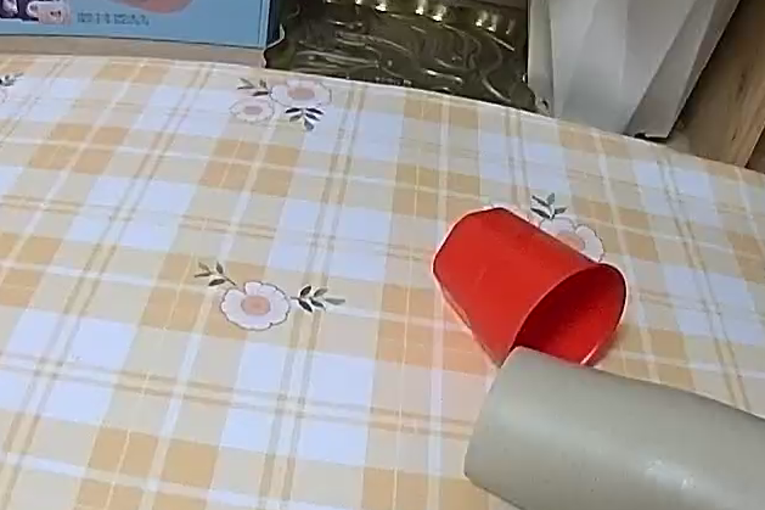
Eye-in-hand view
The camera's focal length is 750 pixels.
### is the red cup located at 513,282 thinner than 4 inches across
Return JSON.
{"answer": true}

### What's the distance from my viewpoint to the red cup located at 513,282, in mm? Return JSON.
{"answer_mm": 296}

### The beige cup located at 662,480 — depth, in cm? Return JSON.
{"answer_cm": 23.5}

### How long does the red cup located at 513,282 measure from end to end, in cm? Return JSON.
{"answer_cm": 8.6}

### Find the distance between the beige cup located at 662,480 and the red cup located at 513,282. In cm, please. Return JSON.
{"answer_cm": 10.3}

